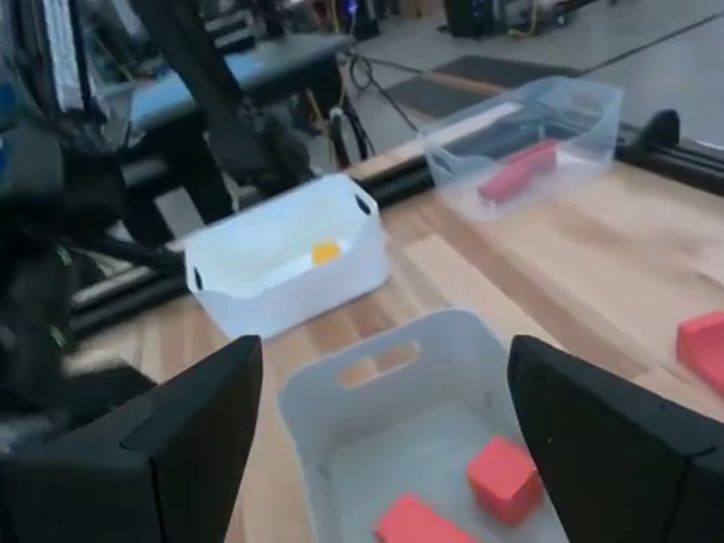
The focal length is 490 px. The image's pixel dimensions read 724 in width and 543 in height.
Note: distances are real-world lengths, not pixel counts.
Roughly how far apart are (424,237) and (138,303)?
35.7 centimetres

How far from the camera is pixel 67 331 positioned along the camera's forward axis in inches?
12.68

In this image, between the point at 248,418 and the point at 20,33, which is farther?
the point at 20,33

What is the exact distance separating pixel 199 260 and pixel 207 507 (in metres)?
0.467

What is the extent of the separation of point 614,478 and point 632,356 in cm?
31.7

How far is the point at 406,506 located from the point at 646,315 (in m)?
0.236

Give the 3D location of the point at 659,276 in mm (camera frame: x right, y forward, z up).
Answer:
(240, 402, -4)

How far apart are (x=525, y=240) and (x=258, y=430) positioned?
31.1 centimetres

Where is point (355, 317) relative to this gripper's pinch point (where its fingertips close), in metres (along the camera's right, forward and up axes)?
(-0.013, 0.363, -0.025)

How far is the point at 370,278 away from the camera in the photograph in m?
0.486

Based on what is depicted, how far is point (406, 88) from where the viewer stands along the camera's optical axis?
13.122 feet

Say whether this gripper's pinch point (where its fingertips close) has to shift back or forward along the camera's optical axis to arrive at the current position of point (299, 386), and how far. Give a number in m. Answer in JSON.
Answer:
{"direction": "forward", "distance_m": 0.197}

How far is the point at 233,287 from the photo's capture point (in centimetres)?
54.6

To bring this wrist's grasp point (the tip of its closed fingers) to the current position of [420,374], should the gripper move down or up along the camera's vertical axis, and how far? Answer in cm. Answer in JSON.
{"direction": "down", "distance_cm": 5.1}

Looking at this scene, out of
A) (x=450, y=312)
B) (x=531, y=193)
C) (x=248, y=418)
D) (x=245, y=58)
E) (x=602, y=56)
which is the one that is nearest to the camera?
(x=248, y=418)

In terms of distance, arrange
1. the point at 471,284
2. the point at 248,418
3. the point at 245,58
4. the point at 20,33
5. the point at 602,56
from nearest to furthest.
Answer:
the point at 248,418 < the point at 20,33 < the point at 471,284 < the point at 245,58 < the point at 602,56

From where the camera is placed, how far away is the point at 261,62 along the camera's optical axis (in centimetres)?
107.6

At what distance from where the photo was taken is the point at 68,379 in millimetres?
255

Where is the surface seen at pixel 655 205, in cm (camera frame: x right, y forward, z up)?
(28.2, 48.0, 6.3)

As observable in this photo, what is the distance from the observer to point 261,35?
131.9 cm

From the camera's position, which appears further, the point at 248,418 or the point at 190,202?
the point at 190,202

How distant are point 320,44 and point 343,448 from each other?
3.068ft

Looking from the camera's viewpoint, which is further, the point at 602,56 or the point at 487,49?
the point at 487,49

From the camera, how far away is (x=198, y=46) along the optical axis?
1.557ft

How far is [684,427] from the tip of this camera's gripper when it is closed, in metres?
0.057

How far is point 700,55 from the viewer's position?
9.444 feet

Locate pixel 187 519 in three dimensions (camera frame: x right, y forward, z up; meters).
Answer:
(-0.025, 0.068, -0.035)
